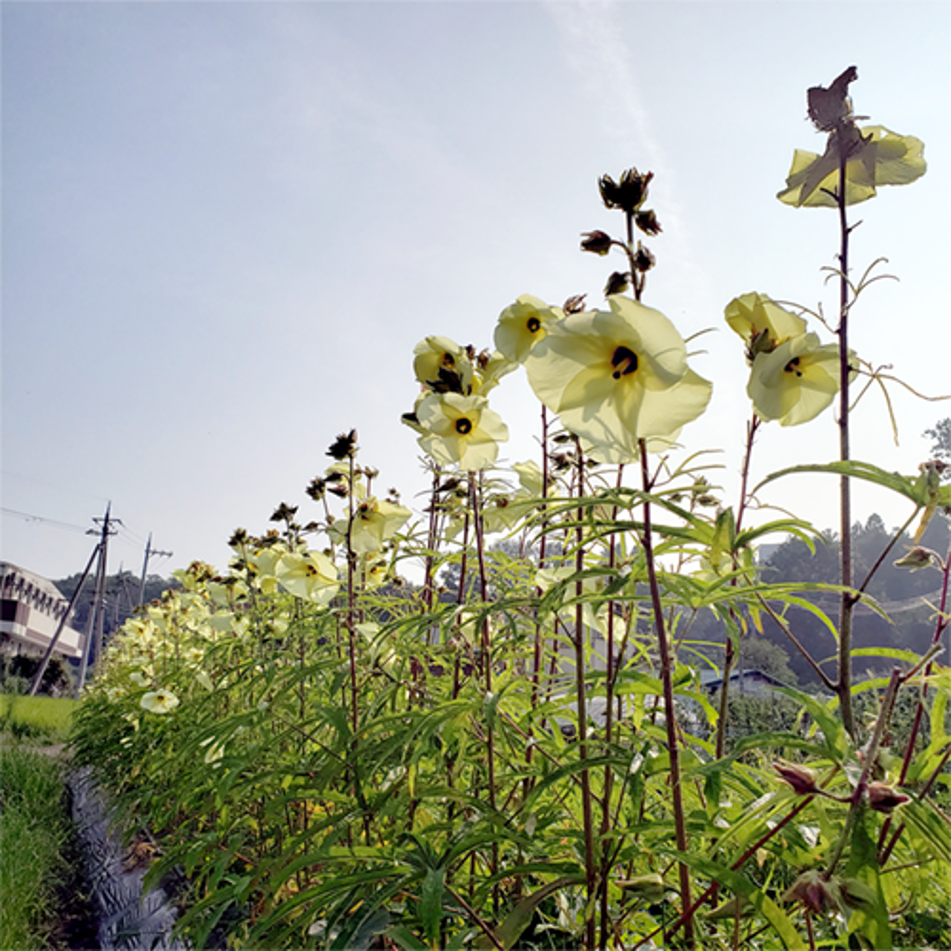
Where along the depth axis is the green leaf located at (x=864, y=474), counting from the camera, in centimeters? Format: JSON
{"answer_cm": 74.7}

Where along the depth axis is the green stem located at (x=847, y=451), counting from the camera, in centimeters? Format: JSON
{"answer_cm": 85.3}

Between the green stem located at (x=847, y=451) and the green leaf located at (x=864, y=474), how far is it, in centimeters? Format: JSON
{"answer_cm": 11.2}

